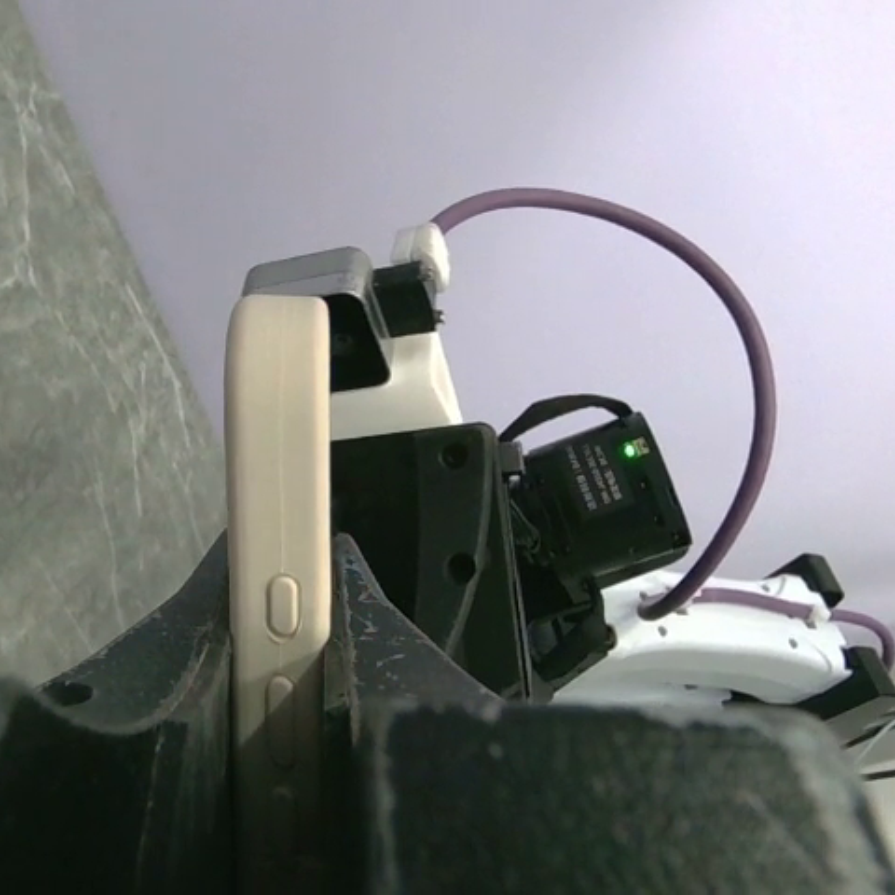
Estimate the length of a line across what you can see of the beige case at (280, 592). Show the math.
True span ≈ 1.1 cm
Edge pixels: (231, 593), (330, 592)
Apparent span = √((330 − 231)² + (593 − 592)²) = 99 px
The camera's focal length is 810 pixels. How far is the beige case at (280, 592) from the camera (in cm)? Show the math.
Distance from the camera = focal length × true span / apparent span = 810 × 1.1 / 99 = 9.0 cm
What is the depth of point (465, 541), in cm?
22.0
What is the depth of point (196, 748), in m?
0.071
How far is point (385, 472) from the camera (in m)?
0.246
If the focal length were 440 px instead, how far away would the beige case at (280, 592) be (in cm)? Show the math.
Distance from the camera = focal length × true span / apparent span = 440 × 1.1 / 99 = 4.9 cm
